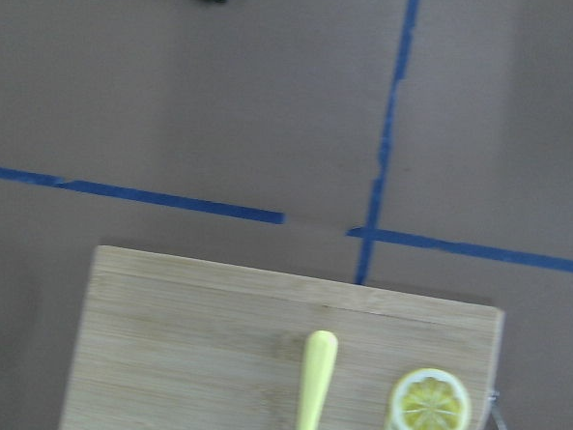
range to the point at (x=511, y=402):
36 cm
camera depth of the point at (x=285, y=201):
38 cm
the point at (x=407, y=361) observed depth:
35 cm
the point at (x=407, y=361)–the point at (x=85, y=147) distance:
32 cm
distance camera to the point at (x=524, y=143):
37 cm
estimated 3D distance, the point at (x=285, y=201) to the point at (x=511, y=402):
25 cm
